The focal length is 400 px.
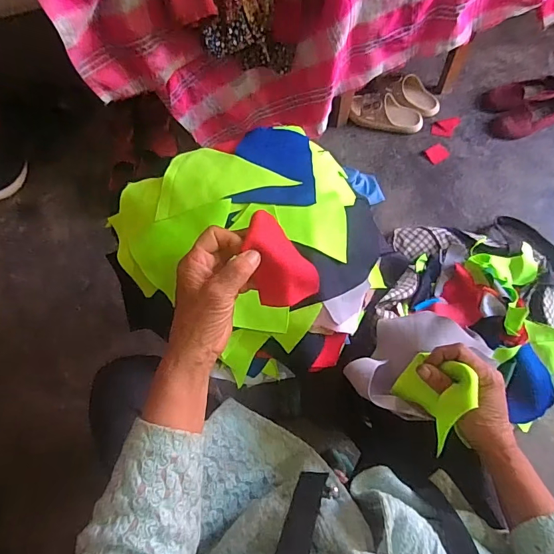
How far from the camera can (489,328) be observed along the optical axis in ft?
2.814

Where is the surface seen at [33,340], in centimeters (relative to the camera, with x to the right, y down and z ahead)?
(-56.5, 14.6, 94.4)

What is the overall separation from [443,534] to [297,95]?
0.824m

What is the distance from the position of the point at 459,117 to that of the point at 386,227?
448 millimetres

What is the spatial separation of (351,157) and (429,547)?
96.1 cm

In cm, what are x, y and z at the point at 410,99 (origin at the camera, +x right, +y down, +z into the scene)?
(39.4, -52.3, 117.2)

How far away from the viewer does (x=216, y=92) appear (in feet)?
2.815

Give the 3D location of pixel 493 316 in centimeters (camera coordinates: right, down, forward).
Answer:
(45.6, 8.2, 85.1)

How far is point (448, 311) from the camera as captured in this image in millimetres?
876

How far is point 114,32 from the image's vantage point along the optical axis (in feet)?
2.233

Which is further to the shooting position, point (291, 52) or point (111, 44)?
point (291, 52)

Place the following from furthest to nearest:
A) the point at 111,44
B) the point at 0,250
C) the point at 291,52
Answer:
1. the point at 0,250
2. the point at 291,52
3. the point at 111,44

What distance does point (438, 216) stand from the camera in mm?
1067

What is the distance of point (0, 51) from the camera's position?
987 mm

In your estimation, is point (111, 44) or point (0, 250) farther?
point (0, 250)

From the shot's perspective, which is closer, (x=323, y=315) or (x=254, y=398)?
(x=323, y=315)

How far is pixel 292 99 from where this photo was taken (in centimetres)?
89.7

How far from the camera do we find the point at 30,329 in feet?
3.119

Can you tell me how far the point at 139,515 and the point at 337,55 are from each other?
79.2cm

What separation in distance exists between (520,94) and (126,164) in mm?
1144

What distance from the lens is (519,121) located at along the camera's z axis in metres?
1.160

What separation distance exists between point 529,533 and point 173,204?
51.3cm

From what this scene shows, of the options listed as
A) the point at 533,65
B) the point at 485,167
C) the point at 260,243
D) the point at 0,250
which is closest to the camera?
the point at 260,243
